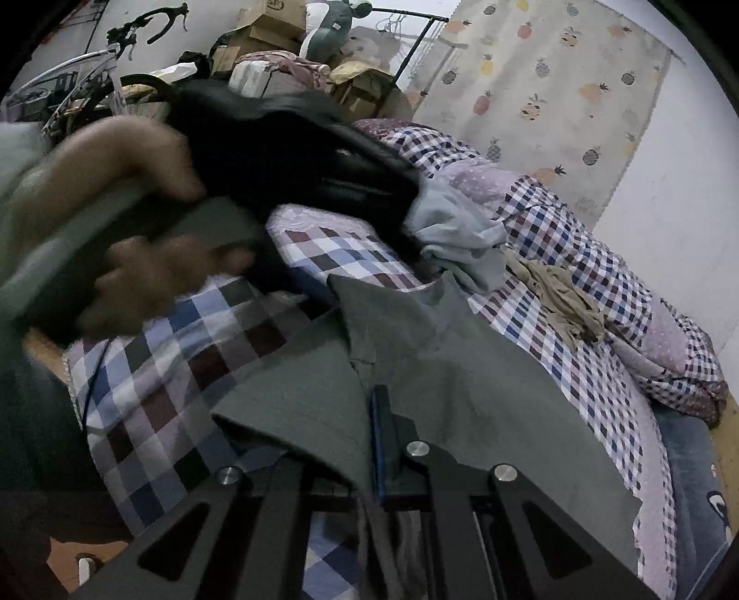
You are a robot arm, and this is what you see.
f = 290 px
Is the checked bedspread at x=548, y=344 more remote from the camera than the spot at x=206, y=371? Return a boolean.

True

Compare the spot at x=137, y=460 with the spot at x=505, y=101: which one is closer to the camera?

The spot at x=137, y=460.

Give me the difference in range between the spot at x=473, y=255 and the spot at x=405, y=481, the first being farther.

Approximately 36.0 centimeters.

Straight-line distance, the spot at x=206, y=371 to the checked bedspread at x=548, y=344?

Approximately 51.2 centimeters.

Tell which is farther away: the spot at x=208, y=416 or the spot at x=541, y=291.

The spot at x=541, y=291.

